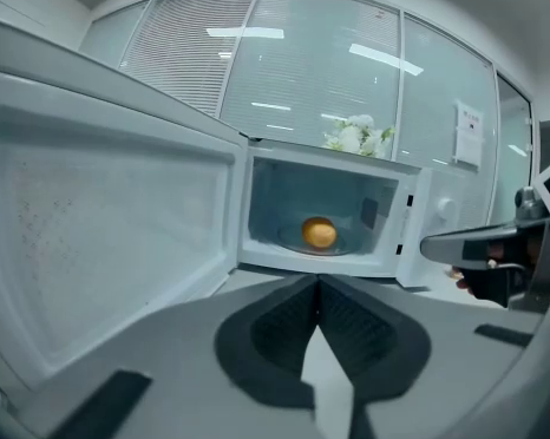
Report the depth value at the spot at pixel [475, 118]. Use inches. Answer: 26.7
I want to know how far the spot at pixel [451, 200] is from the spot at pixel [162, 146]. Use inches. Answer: 17.1
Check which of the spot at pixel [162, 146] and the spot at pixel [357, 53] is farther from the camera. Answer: spot at pixel [357, 53]
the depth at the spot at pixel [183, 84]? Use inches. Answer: 37.0
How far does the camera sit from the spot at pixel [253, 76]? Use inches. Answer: 34.3
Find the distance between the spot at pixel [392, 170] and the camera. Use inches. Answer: 10.7
